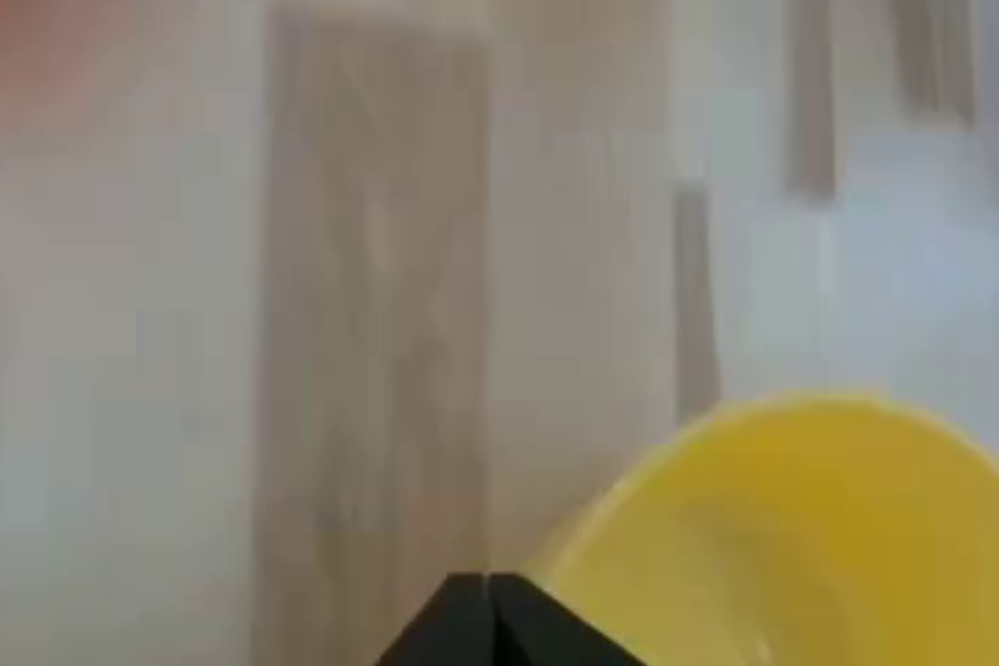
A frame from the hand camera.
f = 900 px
Input: whats the distance to the yellow bowl @ x=820, y=561 from the gripper fingers
Answer in mm. A rough figure will do. Spell it out.
Output: one hundred twenty-two millimetres
